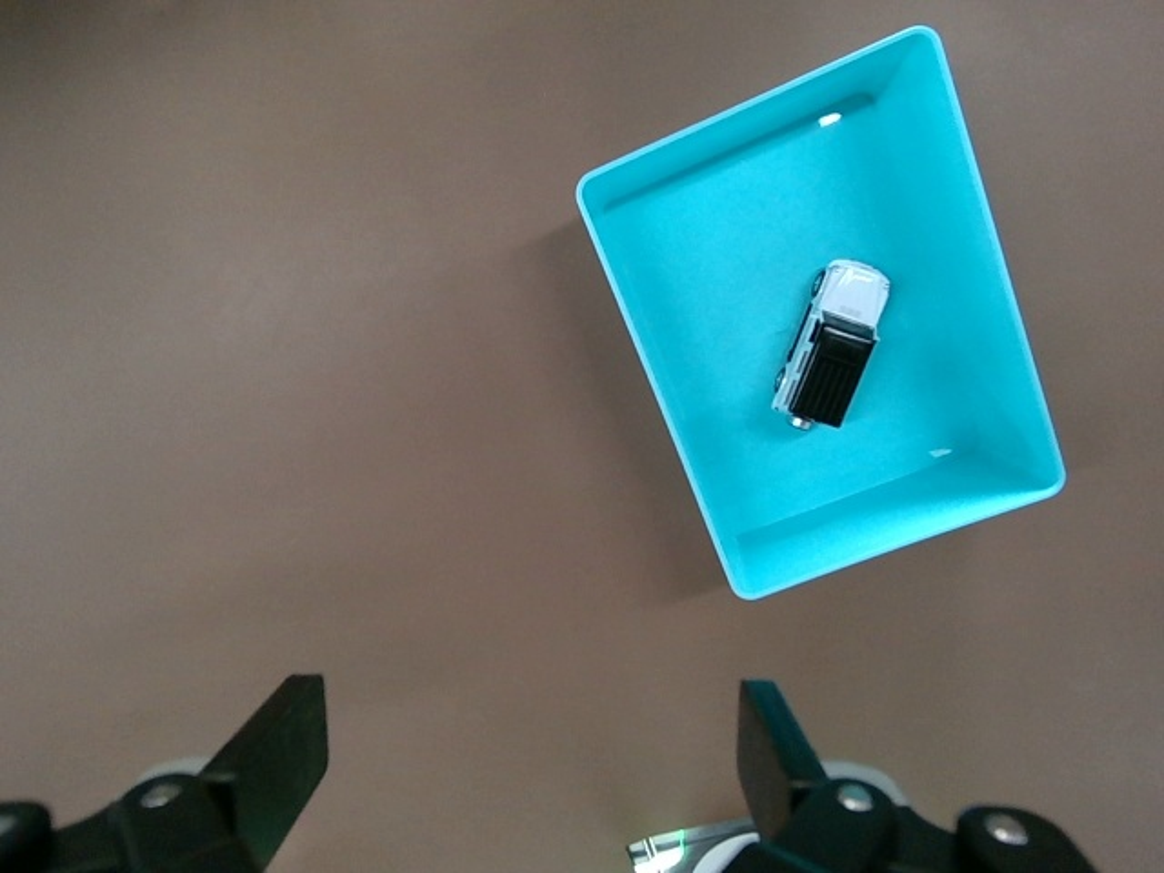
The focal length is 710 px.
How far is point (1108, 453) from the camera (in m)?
0.571
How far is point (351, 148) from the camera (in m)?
0.565
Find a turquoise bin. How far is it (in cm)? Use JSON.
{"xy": [846, 162], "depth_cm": 54.1}
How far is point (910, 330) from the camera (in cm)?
56.5
